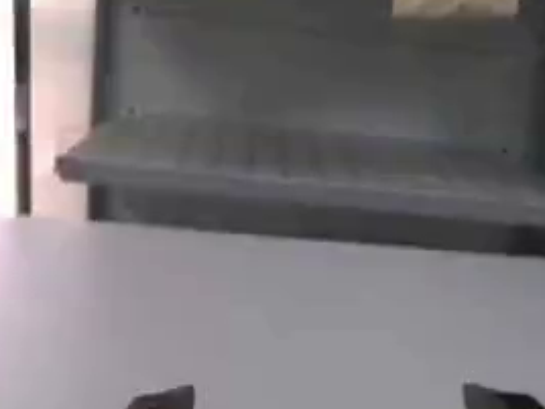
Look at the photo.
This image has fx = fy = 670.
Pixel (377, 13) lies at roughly 135.5 cm from the camera.
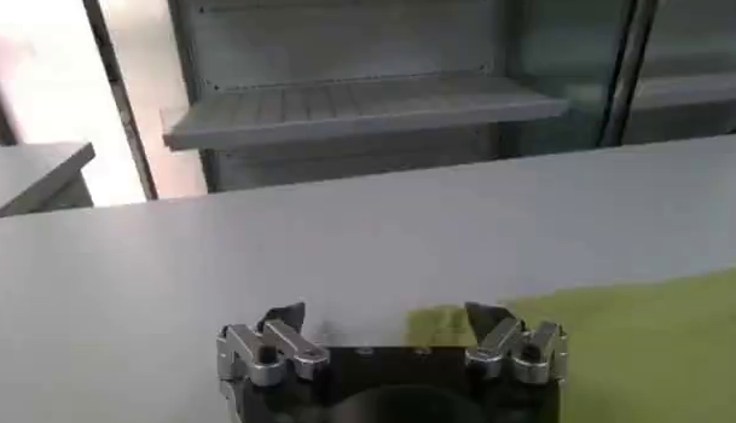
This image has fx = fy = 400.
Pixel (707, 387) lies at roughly 19.5 cm from the camera.
